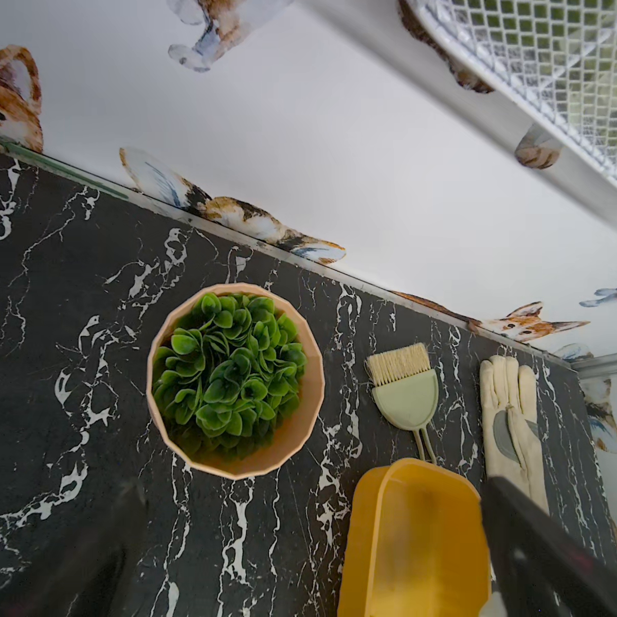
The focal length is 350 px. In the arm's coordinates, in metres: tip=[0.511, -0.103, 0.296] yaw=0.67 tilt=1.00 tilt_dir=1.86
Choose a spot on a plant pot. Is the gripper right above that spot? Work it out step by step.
Plant pot: at (295, 429)
Where the gripper would land: (164, 478)
Gap right in the picture ≈ 0.077 m
Gap up in the picture ≈ 0.034 m
Picture right, in the arm's axes = (cos(yaw), sin(yaw)) = (cos(0.67), sin(0.67)) = (0.784, 0.621)
Picture up, in the arm's axes = (-sin(yaw), cos(yaw)) = (-0.621, 0.784)
Move = gap right × picture right + gap up × picture up = 0.077 × (0.784, 0.621) + 0.034 × (-0.621, 0.784) = (0.039, 0.074) m
New position = tip + move = (0.511, -0.103) + (0.039, 0.074) = (0.550, -0.029) m
Length of the move = √(0.039² + 0.074²) = 0.084 m
Lined up (within 0.02 m)? 0.084 ≥ 0.02, so no
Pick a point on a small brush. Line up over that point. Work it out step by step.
Small brush: at (405, 378)
Where the gripper would land: (164, 478)
Gap right in the picture ≈ 0.293 m
Gap up in the picture ≈ 0.115 m
Picture right, in the arm's axes = (cos(yaw), sin(yaw)) = (cos(0.67), sin(0.67)) = (0.784, 0.621)
Picture up, in the arm's axes = (-sin(yaw), cos(yaw)) = (-0.621, 0.784)
Move = gap right × picture right + gap up × picture up = 0.293 × (0.784, 0.621) + 0.115 × (-0.621, 0.784) = (0.158, 0.272) m
New position = tip + move = (0.511, -0.103) + (0.158, 0.272) = (0.669, 0.169) m
Length of the move = √(0.158² + 0.272²) = 0.315 m
Lined up to begin with (within 0.02 m)? 0.315 ≥ 0.02, so no
